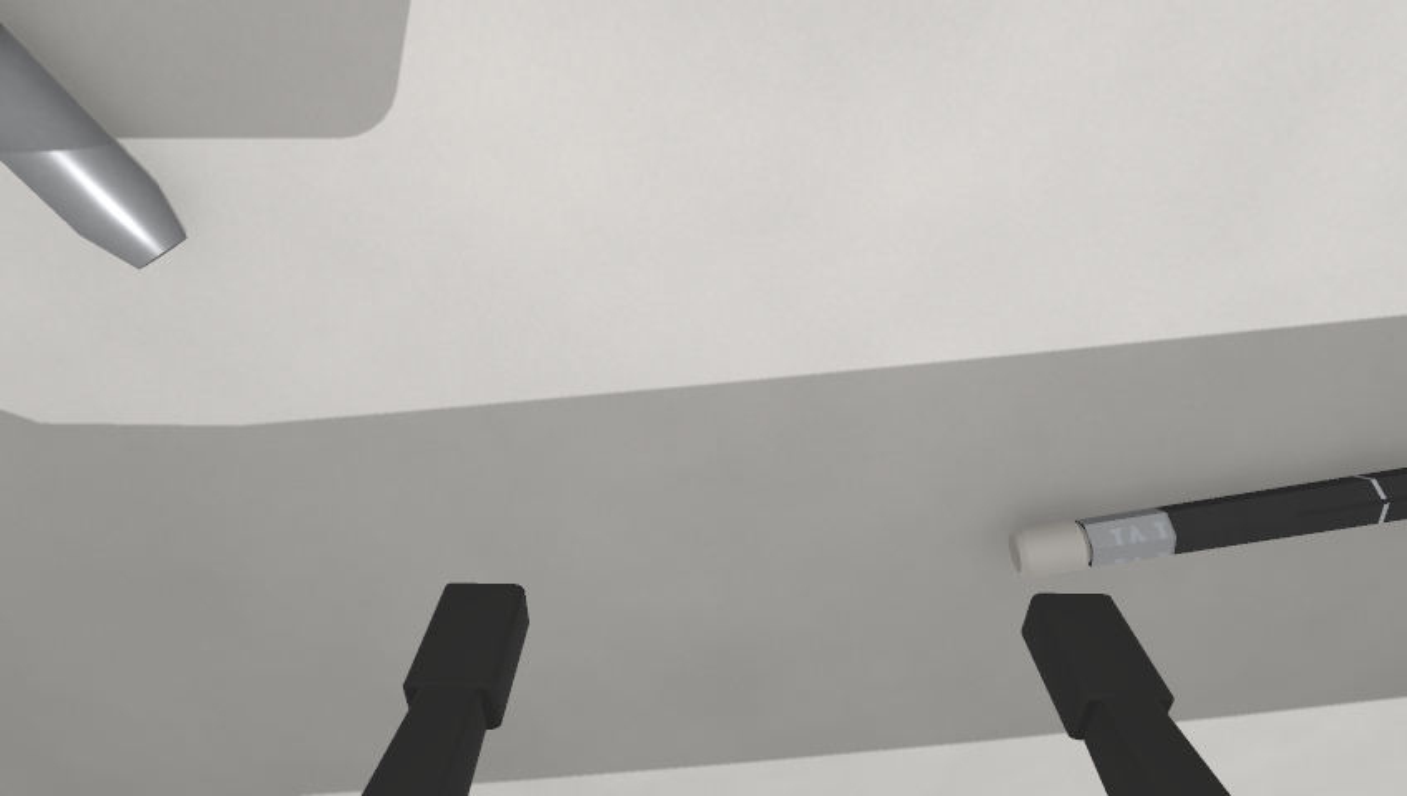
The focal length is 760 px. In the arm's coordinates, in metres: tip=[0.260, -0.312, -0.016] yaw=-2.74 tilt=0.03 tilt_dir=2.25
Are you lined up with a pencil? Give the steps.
Pencil: pixel (1210, 523)
Going straight down, the gripper lands at: (760, 463)
Offset right in the image ≈ 0.076 m
Offset up in the image ≈ -0.006 m
Image right, in the arm's axes = (cos(yaw), sin(yaw)) = (cos(-2.74), sin(-2.74)) = (-0.920, -0.391)
Image up, in the arm's axes = (-sin(yaw), cos(yaw)) = (0.391, -0.920)
Move = offset right × image right + offset up × image up = 0.076 × (-0.920, -0.391) + (-0.006) × (0.391, -0.920) = (-0.072, -0.024) m
New position = tip + move = (0.260, -0.312) + (-0.072, -0.024) = (0.188, -0.336) m
Length of the move = √((-0.072)² + (-0.024)²) = 0.076 m
Lined up (within 0.02 m)? 0.076 ≥ 0.02, so no
